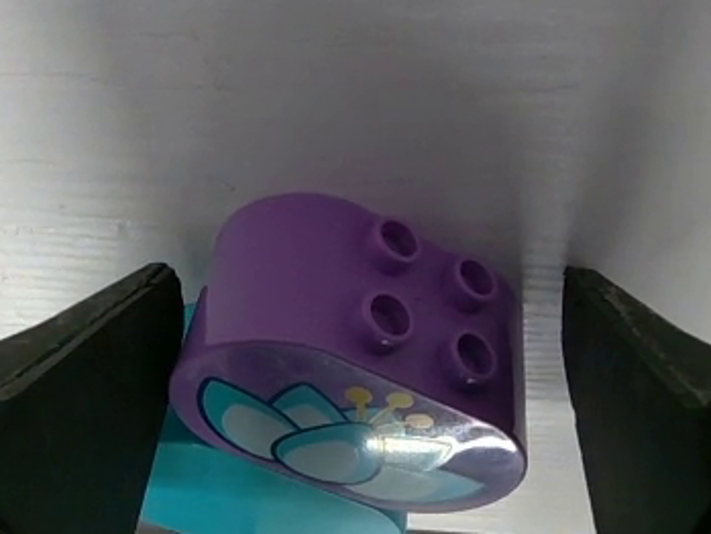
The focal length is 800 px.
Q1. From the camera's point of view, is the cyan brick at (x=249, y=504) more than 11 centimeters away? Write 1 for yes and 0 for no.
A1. 1

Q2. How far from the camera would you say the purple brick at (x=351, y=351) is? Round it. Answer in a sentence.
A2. Relative to the camera, the purple brick at (x=351, y=351) sits at a depth of 12 centimeters.

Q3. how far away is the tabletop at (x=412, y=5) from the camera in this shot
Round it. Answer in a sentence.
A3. The distance between the lens and the tabletop at (x=412, y=5) is 11 centimeters.

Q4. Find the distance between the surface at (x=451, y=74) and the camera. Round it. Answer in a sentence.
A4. The distance between the camera and the surface at (x=451, y=74) comes out to 12 centimeters.

